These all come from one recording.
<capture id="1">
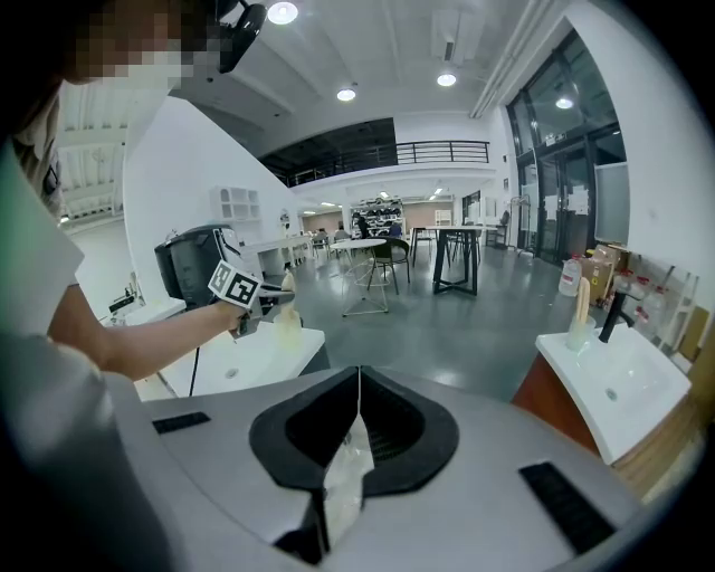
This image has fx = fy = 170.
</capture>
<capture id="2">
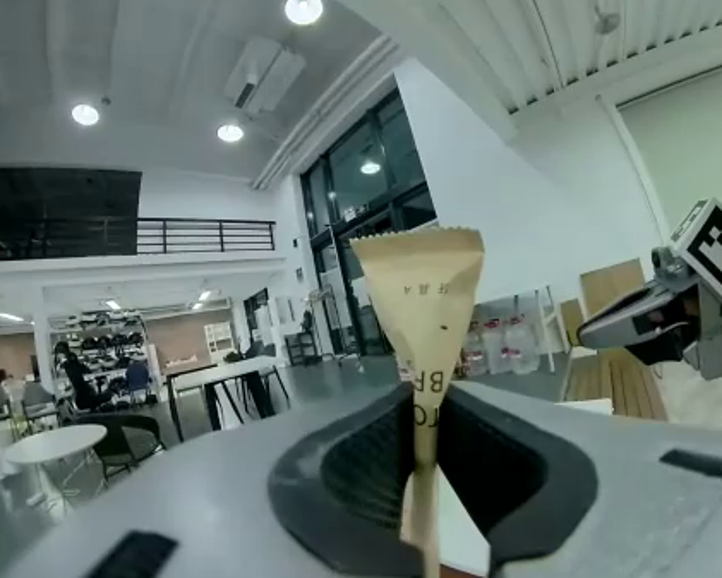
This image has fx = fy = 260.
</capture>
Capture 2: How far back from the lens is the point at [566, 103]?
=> 1.70 metres.
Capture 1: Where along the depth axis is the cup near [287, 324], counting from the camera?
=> 0.46 metres.
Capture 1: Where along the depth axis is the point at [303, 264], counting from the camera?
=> 4.41 metres.
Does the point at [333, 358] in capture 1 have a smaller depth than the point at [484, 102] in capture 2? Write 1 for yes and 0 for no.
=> 1
